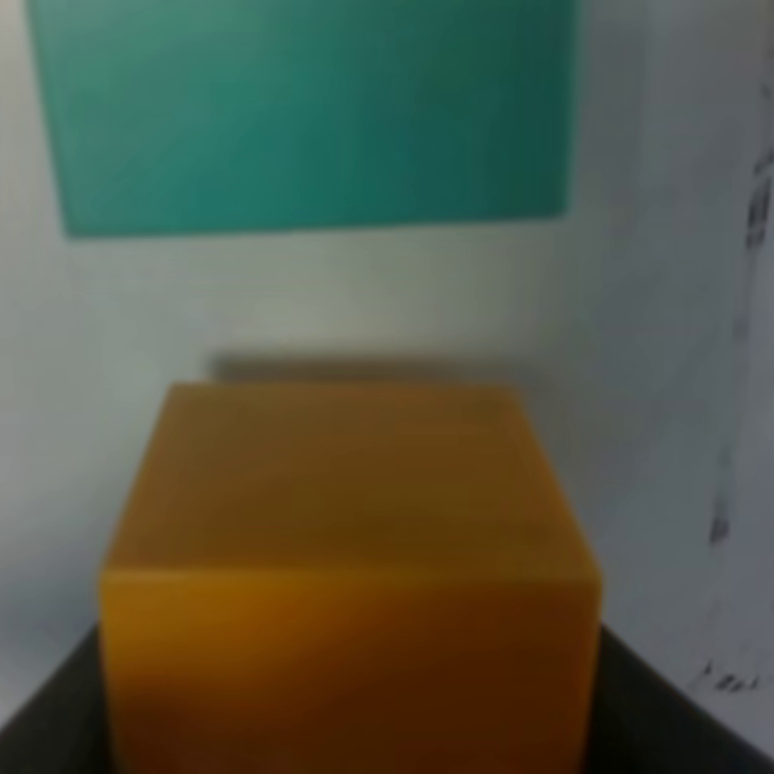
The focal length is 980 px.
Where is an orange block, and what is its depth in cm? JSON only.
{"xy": [350, 579], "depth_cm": 8.8}
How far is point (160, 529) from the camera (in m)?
0.09
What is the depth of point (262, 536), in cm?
9.3
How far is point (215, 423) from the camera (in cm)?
11.6
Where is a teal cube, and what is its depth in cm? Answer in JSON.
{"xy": [203, 113], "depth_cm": 13.0}
